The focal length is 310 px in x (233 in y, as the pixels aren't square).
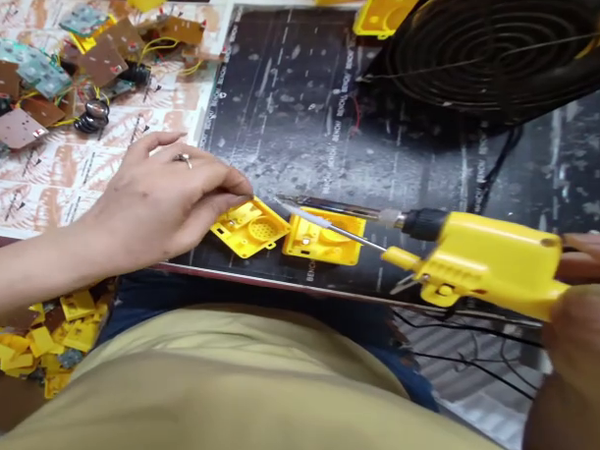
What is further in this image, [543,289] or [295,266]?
[295,266]

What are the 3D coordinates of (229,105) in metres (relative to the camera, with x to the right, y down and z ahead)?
(-0.058, -0.134, 0.258)

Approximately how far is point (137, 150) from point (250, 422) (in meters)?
0.21

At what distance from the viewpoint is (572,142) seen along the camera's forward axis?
0.31m

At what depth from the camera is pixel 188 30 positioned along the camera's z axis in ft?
0.81

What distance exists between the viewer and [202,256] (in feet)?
0.76

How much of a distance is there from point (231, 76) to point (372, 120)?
12.6cm

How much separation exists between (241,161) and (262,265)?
0.11 metres

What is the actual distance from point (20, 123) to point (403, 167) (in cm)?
30.6

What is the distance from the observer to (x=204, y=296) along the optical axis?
45.2 centimetres

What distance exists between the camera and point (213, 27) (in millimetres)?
270

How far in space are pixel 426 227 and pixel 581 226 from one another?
0.18 m

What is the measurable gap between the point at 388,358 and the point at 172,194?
1.195 feet

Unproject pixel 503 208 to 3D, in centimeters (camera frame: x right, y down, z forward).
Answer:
(13.0, -1.6, 28.8)

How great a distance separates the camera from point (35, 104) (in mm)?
197

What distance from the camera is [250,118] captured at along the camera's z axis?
10.20 inches

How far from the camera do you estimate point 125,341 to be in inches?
11.14

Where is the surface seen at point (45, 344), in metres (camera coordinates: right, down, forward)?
(-0.350, 0.233, 0.360)

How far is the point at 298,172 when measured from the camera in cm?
25.9
